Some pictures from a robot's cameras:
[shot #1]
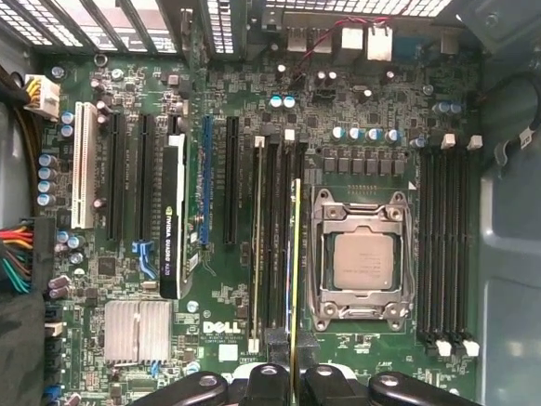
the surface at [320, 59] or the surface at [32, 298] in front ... The surface at [32, 298]
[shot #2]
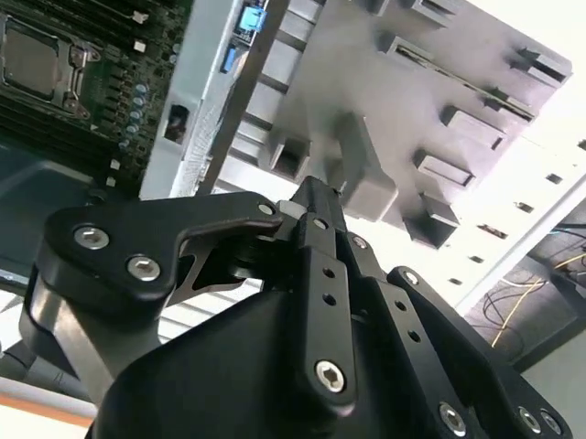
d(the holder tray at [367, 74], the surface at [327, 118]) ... 5 cm
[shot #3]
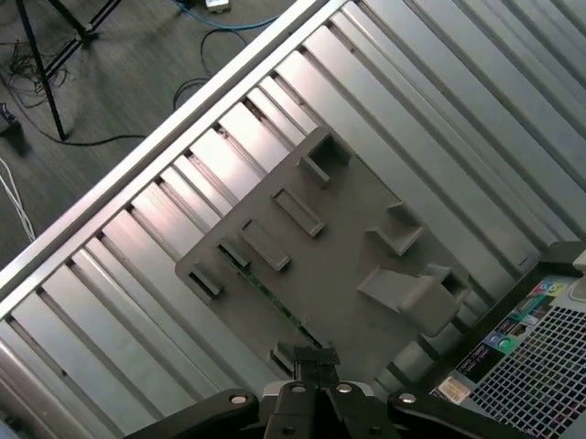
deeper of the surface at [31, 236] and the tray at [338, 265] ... The surface at [31, 236]
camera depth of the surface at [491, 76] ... 38 cm
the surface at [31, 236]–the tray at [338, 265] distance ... 119 cm
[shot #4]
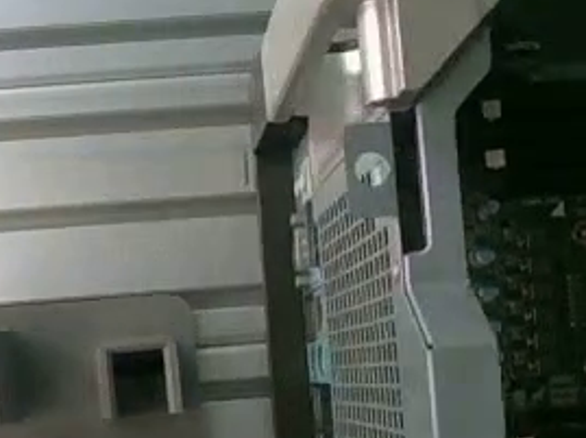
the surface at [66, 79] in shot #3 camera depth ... 118 cm
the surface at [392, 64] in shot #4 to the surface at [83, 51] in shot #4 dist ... 19 cm
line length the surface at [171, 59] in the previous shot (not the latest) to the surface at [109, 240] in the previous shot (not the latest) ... 102 cm
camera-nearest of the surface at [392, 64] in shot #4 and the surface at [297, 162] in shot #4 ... The surface at [392, 64] in shot #4
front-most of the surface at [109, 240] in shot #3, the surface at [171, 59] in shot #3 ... The surface at [109, 240] in shot #3
